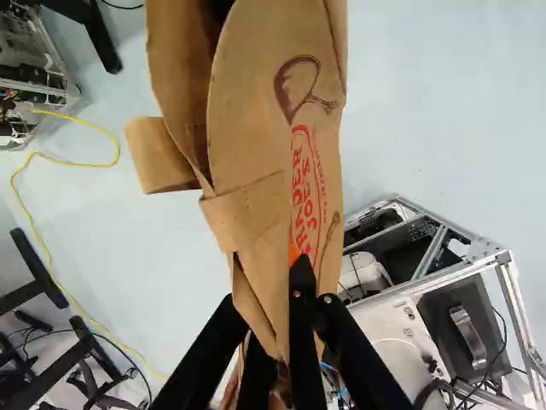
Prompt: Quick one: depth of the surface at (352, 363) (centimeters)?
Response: 9.3 cm

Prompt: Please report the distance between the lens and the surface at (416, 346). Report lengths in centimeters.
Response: 39.9 cm

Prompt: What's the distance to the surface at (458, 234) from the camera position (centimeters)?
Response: 44.3 cm

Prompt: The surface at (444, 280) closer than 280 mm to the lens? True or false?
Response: false

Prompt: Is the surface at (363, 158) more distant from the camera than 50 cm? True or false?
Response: true

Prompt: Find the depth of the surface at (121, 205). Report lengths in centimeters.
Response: 105.0 cm

